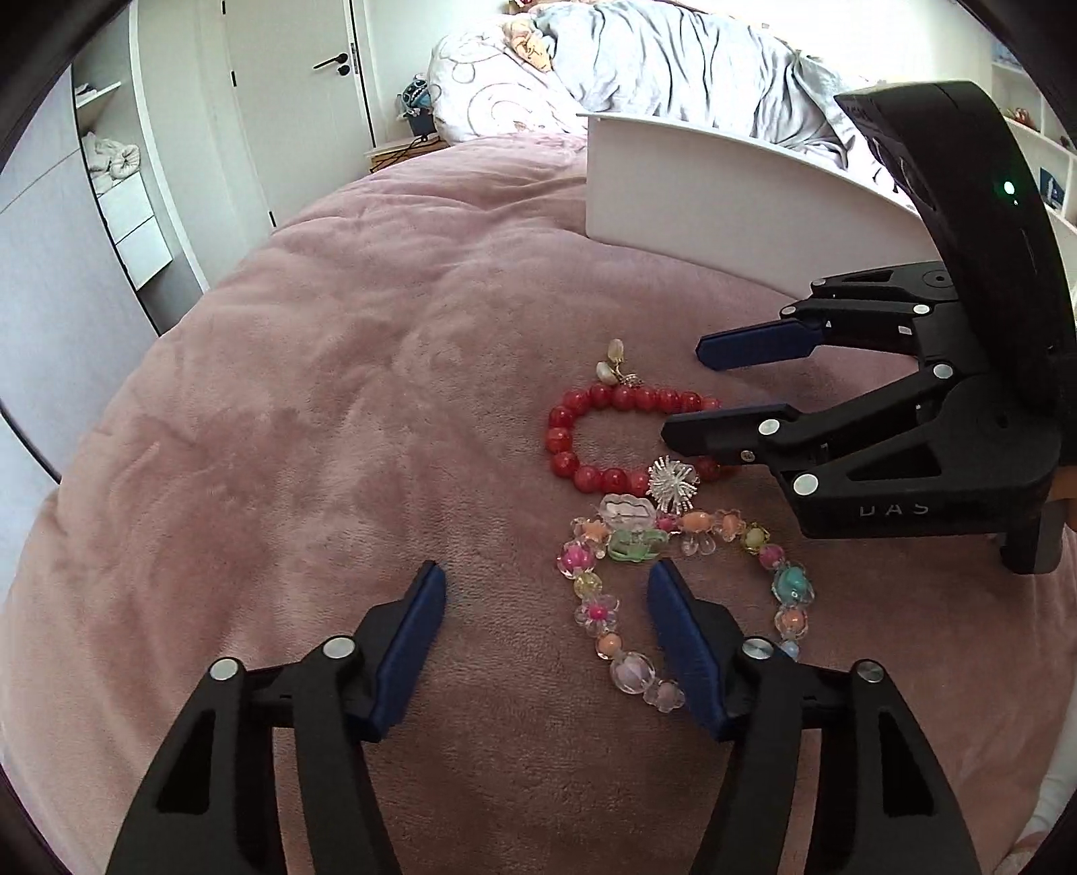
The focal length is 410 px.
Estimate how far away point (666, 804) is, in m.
0.074
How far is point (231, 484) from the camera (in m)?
0.135
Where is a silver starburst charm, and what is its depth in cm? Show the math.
Pixel: (672, 478)
Edge pixels: (648, 479), (696, 494)
Size in pixels = √((696 - 648)² + (494 - 479)²) = 50 px
True size ≈ 1.7 cm
Distance = focal length × true size / size in pixels = 410 × 1.7 / 50 = 13.9 cm
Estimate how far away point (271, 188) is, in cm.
147.0
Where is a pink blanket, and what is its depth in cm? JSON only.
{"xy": [322, 404], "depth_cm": 16.0}
